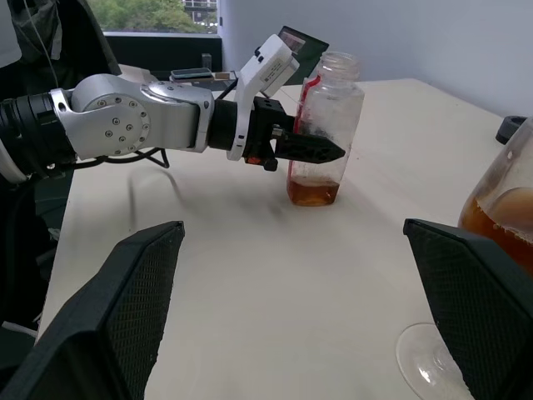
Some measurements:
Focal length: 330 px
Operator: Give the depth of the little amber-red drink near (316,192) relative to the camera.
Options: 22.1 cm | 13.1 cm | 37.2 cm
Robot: 37.2 cm
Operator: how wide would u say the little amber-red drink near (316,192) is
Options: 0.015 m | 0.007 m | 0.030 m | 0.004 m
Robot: 0.030 m
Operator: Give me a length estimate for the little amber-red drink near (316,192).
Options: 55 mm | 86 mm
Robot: 55 mm
